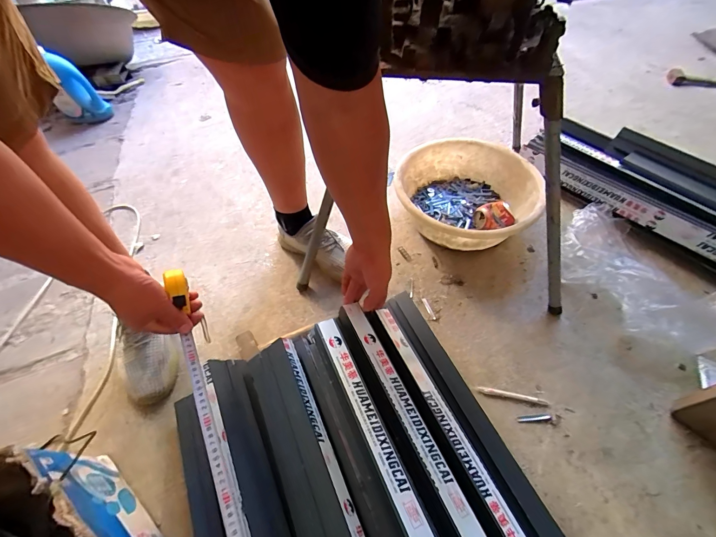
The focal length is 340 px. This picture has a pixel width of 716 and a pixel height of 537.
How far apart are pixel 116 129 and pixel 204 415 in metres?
1.411

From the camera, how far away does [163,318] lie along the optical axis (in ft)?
1.669

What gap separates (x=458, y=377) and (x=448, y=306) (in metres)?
0.195

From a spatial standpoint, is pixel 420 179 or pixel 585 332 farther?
pixel 420 179

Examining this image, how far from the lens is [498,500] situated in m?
0.502

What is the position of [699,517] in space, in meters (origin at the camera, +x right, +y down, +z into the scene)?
(0.581, 0.423, 0.572)

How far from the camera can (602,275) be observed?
2.620ft

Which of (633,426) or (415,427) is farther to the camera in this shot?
(633,426)

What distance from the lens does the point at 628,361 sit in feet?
2.356

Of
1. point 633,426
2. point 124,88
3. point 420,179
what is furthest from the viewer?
point 124,88

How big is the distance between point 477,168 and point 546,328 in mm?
507

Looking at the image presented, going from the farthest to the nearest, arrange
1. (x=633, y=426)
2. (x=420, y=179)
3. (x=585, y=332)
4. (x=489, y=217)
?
(x=420, y=179) → (x=489, y=217) → (x=585, y=332) → (x=633, y=426)

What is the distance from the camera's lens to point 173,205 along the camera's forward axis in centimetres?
105.0

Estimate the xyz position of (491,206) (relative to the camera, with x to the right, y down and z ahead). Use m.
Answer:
(0.378, -0.174, 0.951)

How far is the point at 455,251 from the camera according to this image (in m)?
0.899

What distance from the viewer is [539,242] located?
905 millimetres

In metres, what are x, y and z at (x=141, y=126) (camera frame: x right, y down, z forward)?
(-0.862, -0.567, 1.337)

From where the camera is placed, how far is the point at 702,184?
86.5cm

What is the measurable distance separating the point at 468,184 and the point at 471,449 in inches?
29.12

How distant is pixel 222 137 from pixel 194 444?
3.497ft

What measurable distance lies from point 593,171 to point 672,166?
19.9 centimetres

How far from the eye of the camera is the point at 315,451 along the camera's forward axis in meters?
0.542

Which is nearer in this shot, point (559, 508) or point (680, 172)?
point (559, 508)
